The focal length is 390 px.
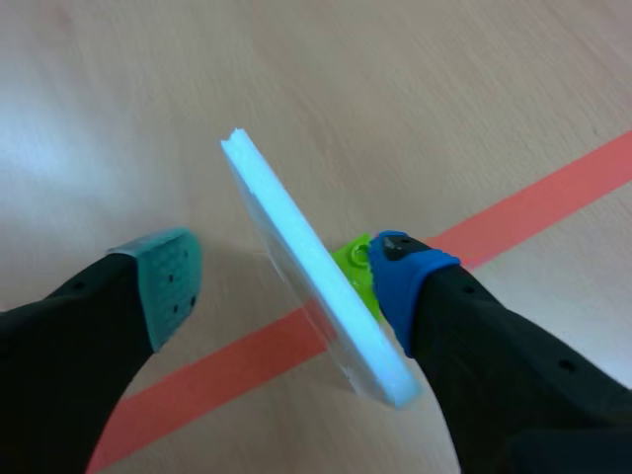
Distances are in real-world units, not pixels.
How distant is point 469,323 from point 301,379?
102 millimetres

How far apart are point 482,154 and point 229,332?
153 mm

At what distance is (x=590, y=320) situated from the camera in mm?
171

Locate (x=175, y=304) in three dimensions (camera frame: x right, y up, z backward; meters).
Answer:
(-0.048, -0.023, -0.126)

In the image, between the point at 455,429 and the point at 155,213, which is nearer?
the point at 455,429

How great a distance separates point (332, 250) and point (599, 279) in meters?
0.12

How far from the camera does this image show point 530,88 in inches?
8.35

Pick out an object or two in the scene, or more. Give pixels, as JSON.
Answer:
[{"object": "card", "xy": [316, 281]}]

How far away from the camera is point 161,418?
0.16 meters

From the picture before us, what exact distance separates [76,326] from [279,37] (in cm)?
19.8

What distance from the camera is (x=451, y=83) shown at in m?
0.21

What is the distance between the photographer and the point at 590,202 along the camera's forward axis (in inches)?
7.47

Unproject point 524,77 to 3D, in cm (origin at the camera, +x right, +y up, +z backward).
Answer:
(11.4, 8.8, -21.4)

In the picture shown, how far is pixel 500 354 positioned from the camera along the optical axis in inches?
2.85

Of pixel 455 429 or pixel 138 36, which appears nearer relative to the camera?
pixel 455 429

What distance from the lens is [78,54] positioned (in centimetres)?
22.3

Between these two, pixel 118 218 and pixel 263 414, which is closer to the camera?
pixel 263 414

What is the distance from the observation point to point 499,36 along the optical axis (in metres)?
0.22
